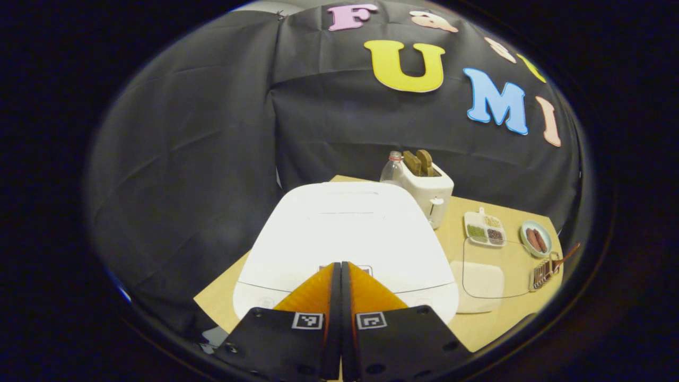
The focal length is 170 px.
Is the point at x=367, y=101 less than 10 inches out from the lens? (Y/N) N
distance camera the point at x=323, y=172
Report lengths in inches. about 36.7 inches
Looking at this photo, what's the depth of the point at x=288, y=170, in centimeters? about 99.5 centimeters
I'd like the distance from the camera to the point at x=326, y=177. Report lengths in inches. about 37.2 inches
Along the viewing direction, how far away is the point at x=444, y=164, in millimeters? about 675 millimeters
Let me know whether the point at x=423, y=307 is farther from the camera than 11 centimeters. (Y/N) N
